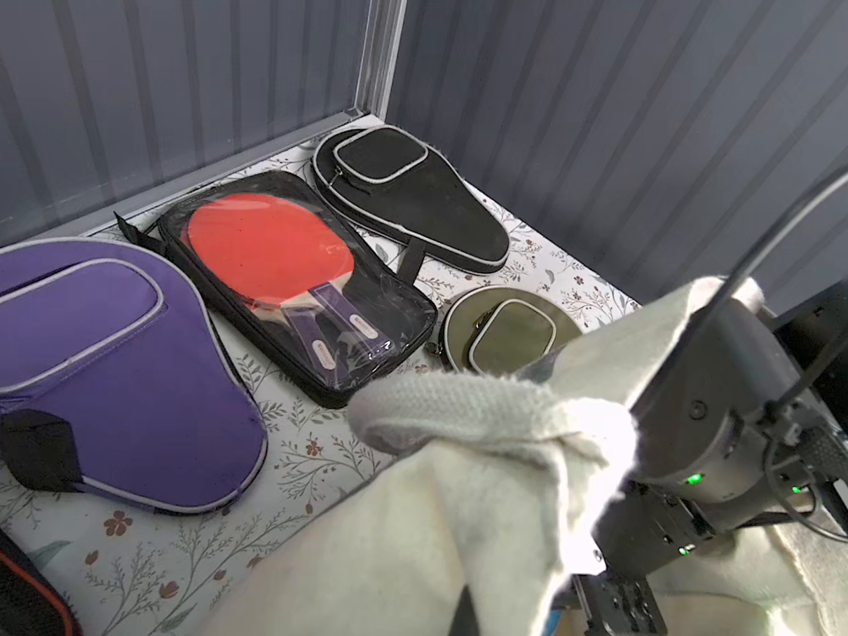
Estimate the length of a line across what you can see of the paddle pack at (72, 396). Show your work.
Physical span ≈ 21.3 cm
Edge pixels: (57, 490), (99, 239)
Span in the image = sqrt((99 - 57)^2 + (490 - 239)^2) = 254 px
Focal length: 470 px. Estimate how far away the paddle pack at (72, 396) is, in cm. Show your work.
Distance from the camera = focal length * physical span / span in the image = 470 * 21.3 / 254 = 39.4 cm
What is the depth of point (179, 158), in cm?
54.2
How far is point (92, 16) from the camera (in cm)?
39.1
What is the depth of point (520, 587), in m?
0.078
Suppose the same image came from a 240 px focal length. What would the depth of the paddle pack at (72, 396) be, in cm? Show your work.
Distance from the camera = focal length * physical span / span in the image = 240 * 21.3 / 254 = 20.1 cm
